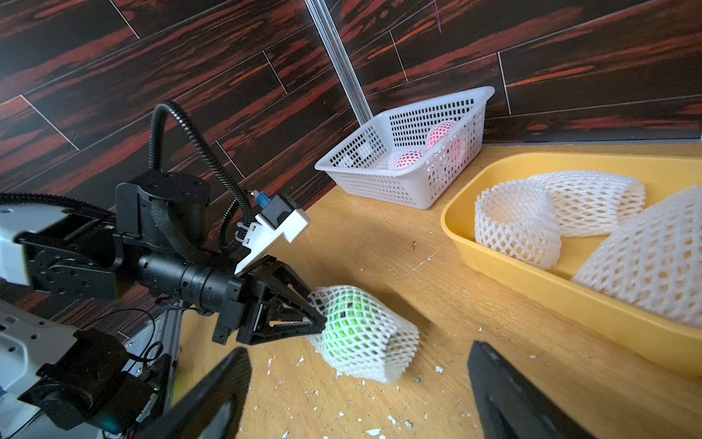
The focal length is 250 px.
The gripper's remaining advance to be level with the yellow tray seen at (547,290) is 100 millimeters.
Relative to my fingers, the yellow tray is on my right.
